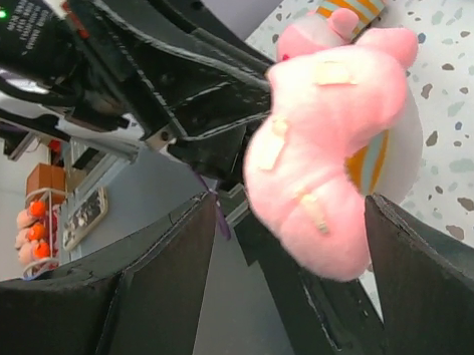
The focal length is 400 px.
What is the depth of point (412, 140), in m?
0.200
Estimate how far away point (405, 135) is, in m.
0.194
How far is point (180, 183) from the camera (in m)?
0.688
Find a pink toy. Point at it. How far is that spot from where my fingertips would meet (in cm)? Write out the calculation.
Where the fingertips would meet: at (288, 200), depth ≈ 14.9 cm
Pink toy: at (340, 95), depth ≈ 14.8 cm
Ahead = object depth − fingertip depth = 14.8 − 14.9 = -0.1 cm
Right of the fingertips ≈ 2.0 cm
Down from the fingertips ≈ -3.9 cm
Distance = √(ahead² + right² + down²) = √((-0.1)² + 2.0² + (-3.9)²) = 4.4 cm
